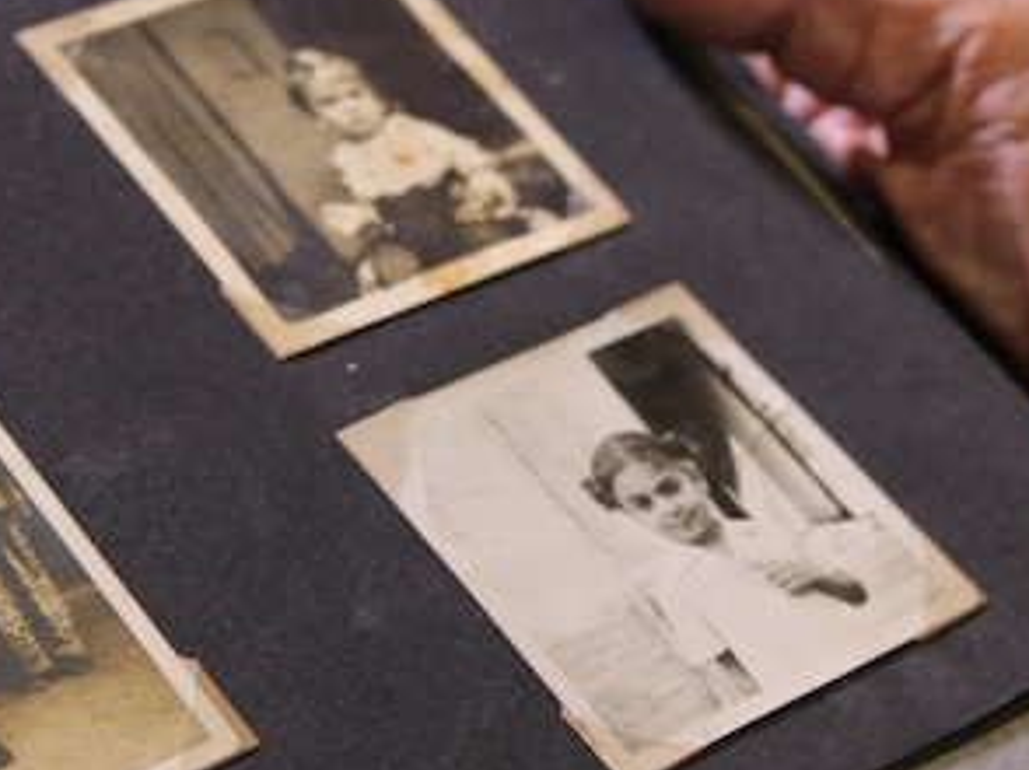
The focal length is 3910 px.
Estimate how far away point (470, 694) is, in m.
0.49
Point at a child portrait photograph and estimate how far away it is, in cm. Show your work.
Pixel: (659, 533)
Endpoints: (393, 407), (904, 645)
Size in the image = sqrt((904 - 393)^2 + (645 - 407)^2) = 564 px
Physical size: about 7.5 cm
Depth = focal length * physical size / size in the image = 3910 * 7.5 / 564 = 52.0 cm
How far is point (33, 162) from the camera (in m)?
0.53
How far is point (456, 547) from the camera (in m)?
0.51
